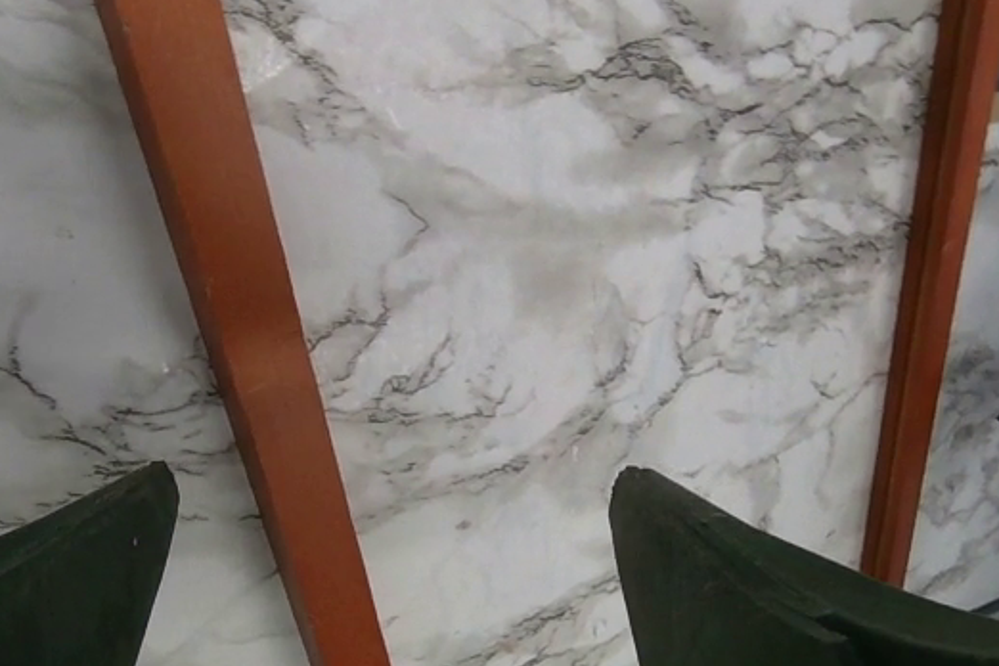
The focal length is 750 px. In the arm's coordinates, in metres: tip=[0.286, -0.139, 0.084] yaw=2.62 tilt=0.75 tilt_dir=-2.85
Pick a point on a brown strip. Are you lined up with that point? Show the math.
Brown strip: at (927, 297)
Spot straight below the gripper: (291, 404)
Offset right in the image ~ 0.318 m
Offset up in the image ~ -0.014 m, ignoring height (the point only appears above the landing spot because of the viewpoint)
Image right, in the arm's axes = (cos(yaw), sin(yaw)) = (cos(2.62), sin(2.62)) = (-0.867, 0.498)
Image up, in the arm's axes = (-sin(yaw), cos(yaw)) = (-0.498, -0.867)
Move = offset right * image right + offset up * image up = 0.318 * (-0.867, 0.498) + (-0.014) * (-0.498, -0.867) = (-0.269, 0.171) m
Goal = tip + move = (0.286, -0.139) + (-0.269, 0.171) = (0.017, 0.032) m
Distance to move = sqrt((-0.269)**2 + 0.171**2) = 0.319 m
Lined up (within 0.02 m)? 0.319 >= 0.02, so no
